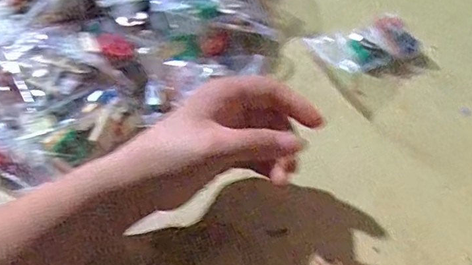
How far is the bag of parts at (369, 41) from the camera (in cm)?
47.8
